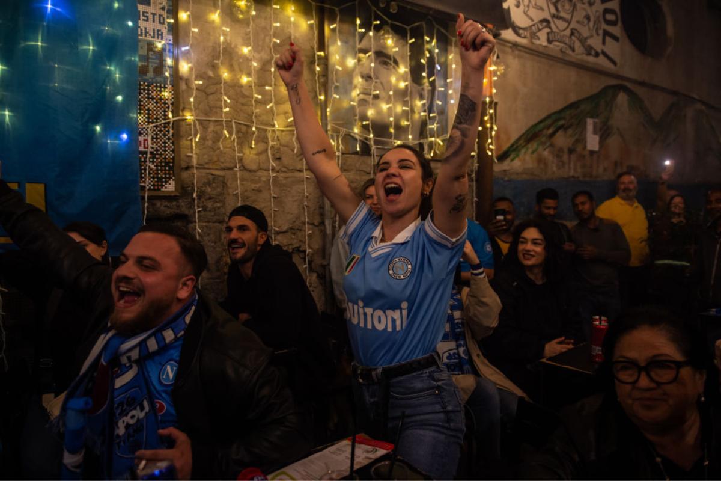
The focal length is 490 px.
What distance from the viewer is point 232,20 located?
441 cm

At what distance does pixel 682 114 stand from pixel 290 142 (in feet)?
28.3

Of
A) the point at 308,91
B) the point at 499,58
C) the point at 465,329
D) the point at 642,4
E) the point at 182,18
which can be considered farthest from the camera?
the point at 642,4

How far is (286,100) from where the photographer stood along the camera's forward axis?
4754 millimetres

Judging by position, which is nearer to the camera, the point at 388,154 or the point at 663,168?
the point at 388,154

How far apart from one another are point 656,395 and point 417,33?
16.7 ft

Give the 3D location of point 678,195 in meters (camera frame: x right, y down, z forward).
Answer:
(5.26, -0.75, 8.07)

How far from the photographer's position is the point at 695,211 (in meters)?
7.74

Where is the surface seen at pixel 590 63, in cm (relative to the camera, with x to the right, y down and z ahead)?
(370, -285, 784)

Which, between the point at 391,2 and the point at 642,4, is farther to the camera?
the point at 642,4

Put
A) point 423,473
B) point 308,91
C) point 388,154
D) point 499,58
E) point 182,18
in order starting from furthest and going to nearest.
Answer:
1. point 499,58
2. point 308,91
3. point 182,18
4. point 388,154
5. point 423,473

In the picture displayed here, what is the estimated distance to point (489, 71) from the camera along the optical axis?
632 centimetres

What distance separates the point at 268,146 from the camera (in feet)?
15.3

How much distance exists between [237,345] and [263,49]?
352 centimetres

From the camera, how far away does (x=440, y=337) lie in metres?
2.00

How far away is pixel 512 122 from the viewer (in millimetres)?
6840

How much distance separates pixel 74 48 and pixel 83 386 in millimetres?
2612

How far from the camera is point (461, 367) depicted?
2.99 metres

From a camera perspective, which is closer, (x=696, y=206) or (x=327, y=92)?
(x=327, y=92)

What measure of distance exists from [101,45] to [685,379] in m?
3.93

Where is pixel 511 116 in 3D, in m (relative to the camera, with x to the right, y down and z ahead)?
(2.11, -1.73, 6.81)

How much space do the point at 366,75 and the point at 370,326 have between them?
3916 mm

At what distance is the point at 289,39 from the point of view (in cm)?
474
